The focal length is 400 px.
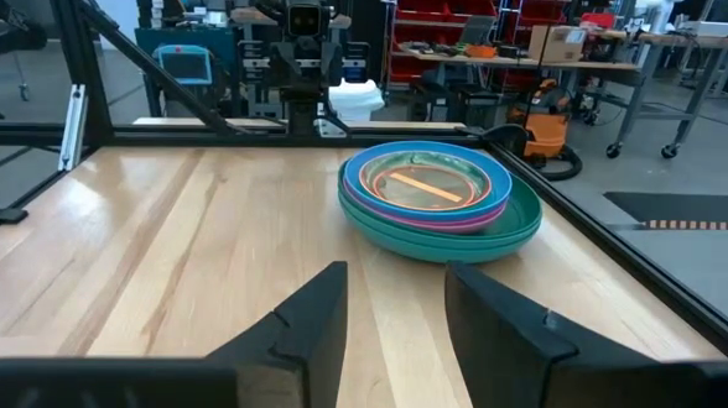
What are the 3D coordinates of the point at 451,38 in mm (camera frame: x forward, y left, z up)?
(3617, -776, 1475)

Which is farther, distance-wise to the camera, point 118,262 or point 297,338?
point 118,262

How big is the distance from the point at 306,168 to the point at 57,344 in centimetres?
41.5

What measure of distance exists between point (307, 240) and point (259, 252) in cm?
5.9

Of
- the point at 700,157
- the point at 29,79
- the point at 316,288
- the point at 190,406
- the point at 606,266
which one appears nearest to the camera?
the point at 190,406

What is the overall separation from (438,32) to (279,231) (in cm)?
355.2

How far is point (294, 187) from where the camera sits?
1.959 ft

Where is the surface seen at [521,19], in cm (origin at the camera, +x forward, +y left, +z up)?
(362.8, -140.9, 165.5)

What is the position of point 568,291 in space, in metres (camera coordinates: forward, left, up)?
(0.421, -0.213, -0.091)

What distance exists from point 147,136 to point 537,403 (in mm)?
781

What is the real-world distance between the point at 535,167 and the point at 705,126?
2.638 metres

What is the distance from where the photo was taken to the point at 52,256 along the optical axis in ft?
1.347

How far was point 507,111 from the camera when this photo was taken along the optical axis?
3.074m

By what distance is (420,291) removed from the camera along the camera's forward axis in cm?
40.8

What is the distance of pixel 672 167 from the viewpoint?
3.195 metres

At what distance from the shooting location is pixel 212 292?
1.258ft

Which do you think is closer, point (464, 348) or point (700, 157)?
point (464, 348)

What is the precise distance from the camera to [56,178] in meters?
0.573

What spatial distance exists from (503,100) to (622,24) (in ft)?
4.854

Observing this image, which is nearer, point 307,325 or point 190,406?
point 190,406

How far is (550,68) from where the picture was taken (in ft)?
10.353

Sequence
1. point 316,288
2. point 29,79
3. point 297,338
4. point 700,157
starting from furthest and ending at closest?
point 29,79, point 700,157, point 316,288, point 297,338

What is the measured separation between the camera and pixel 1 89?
141.01 inches
